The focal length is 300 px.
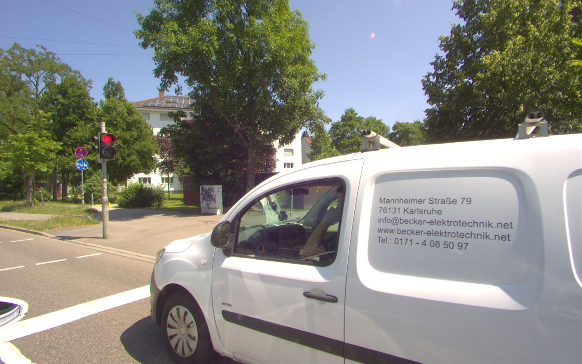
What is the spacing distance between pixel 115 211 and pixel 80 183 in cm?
1654

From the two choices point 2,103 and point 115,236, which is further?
point 2,103

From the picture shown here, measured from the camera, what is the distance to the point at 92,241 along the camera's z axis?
8445 millimetres

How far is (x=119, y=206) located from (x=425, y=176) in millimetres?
22485

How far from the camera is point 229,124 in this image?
54.2ft

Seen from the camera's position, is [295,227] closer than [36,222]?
Yes

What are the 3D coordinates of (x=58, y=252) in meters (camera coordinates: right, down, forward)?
(-5.58, 1.50, 7.12)

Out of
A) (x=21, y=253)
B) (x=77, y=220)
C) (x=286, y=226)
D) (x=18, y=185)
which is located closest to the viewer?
(x=286, y=226)

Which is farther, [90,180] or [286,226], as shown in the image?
[90,180]

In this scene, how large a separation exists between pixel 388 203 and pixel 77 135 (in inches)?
1490

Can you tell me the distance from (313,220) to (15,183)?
43.0 metres

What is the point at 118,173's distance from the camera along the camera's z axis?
29.2 m

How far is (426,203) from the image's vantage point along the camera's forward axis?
5.18ft

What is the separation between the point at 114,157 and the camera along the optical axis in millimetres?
8829

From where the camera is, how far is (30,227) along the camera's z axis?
10770 mm

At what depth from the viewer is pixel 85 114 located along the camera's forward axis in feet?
112

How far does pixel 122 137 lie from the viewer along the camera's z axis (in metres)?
28.3

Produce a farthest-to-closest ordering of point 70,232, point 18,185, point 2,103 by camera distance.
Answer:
point 18,185, point 2,103, point 70,232

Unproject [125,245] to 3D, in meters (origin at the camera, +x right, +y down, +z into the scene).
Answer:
(-4.39, 1.48, 7.87)

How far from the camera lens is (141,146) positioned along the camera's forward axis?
29472 millimetres

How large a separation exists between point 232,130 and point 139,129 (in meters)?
18.2

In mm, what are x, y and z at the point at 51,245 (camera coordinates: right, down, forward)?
(-6428, 1493, 7960)

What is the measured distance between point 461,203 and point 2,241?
1161 centimetres
